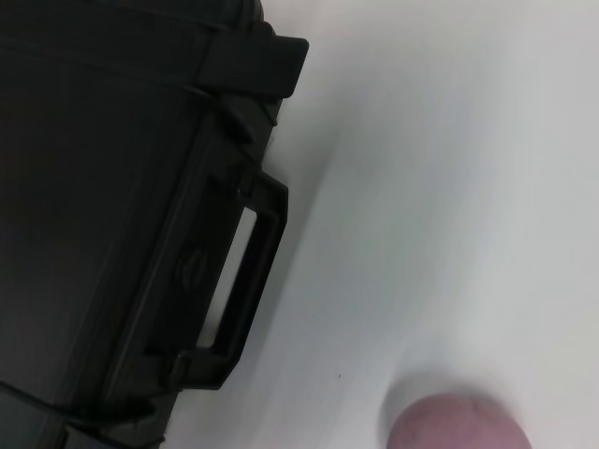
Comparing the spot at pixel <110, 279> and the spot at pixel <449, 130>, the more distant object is the spot at pixel <449, 130>.
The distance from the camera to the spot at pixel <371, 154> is 342 millimeters.
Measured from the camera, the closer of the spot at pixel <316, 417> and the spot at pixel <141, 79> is the spot at pixel <141, 79>.
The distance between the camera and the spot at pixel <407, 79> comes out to 344 millimeters.
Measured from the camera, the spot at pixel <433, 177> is 337 millimeters away.
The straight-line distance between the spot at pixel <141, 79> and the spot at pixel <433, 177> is 175 millimeters.
